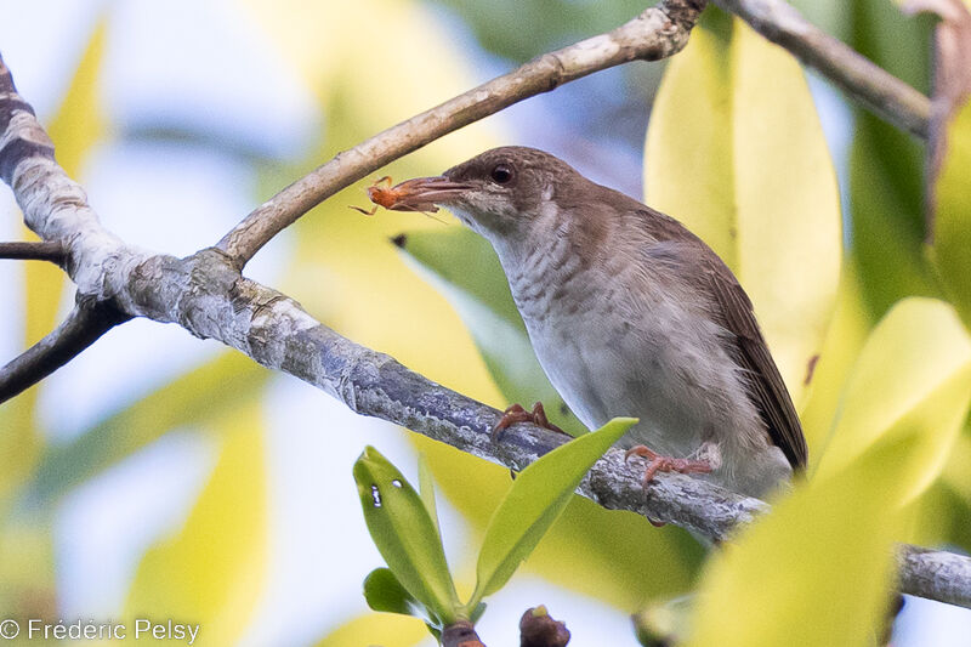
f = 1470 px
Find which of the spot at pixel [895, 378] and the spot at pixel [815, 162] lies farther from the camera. the spot at pixel [815, 162]
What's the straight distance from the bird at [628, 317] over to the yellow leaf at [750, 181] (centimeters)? 5.6cm
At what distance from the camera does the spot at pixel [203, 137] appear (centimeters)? 55.5cm
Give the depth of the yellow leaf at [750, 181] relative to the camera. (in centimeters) 42.3cm
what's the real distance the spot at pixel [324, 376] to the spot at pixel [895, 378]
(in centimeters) 13.2cm
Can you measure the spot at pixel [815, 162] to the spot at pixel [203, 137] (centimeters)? 24.8cm
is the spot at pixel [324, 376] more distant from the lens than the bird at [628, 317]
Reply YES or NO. NO
